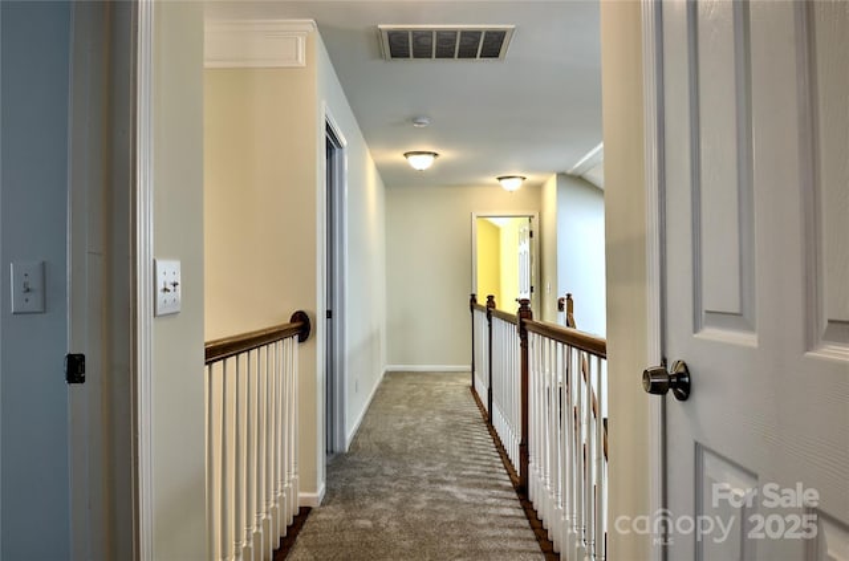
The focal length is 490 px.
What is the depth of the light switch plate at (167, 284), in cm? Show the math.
Edges: (167, 259), (167, 315)
Real size ≈ 11.8 cm
Size in the image = 315 - 259 = 56 px
Distance from the camera = focal length · real size / size in the image = 490 · 11.8 / 56 = 103.2 cm
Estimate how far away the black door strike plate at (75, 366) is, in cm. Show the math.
Edges: (75, 353), (74, 384)
Real size ≈ 5.6 cm
Size in the image = √((75 - 74)² + (384 - 353)²) = 31 px
Distance from the camera = focal length · real size / size in the image = 490 · 5.6 / 31 = 88.5 cm
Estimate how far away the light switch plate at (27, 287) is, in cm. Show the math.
Edges: (26, 261), (27, 314)
Real size ≈ 9.9 cm
Size in the image = √((27 - 26)² + (314 - 261)²) = 53 px
Distance from the camera = focal length · real size / size in the image = 490 · 9.9 / 53 = 91.5 cm
